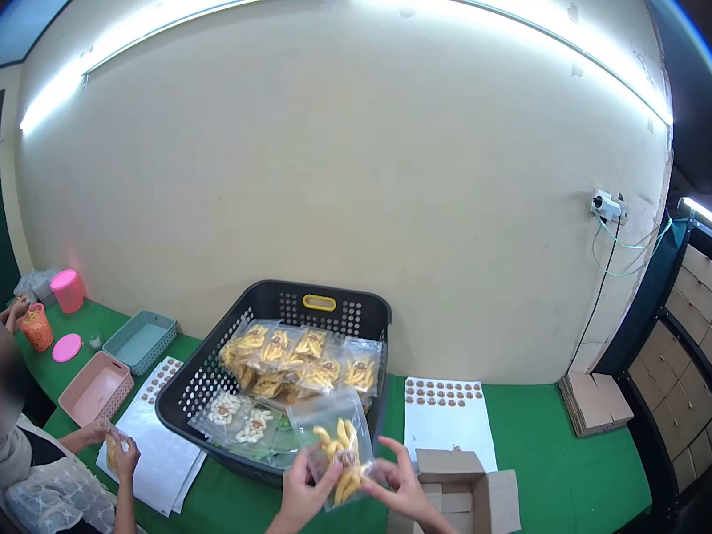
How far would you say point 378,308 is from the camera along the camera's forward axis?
757 millimetres

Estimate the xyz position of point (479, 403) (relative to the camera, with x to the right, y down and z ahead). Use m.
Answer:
(0.463, 0.503, 0.846)

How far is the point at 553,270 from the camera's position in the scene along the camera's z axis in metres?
0.725

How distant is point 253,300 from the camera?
78.9 cm

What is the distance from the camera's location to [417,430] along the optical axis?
0.743 metres

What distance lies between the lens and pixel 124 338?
2.720 feet

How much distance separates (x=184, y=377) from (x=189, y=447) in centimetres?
31.6

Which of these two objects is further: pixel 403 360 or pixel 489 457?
pixel 403 360

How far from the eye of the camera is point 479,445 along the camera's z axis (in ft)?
2.202

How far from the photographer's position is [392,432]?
2.392 ft

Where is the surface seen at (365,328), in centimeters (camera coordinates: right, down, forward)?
(2.9, 18.9, 82.1)

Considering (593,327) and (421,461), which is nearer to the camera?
(421,461)

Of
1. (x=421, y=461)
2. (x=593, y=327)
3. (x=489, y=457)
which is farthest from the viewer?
(x=593, y=327)

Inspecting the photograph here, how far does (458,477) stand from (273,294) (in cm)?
78.4

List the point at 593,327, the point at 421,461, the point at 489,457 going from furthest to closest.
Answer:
1. the point at 593,327
2. the point at 489,457
3. the point at 421,461

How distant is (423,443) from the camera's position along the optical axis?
27.49 inches

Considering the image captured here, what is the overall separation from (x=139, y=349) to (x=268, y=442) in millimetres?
712

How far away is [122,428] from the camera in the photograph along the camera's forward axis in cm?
51.0

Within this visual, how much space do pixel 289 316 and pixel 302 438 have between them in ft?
1.926

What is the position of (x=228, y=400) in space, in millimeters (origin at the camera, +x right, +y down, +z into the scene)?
(-318, 337, 572)

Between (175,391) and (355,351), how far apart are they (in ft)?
1.488

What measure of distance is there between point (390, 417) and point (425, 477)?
0.269 meters
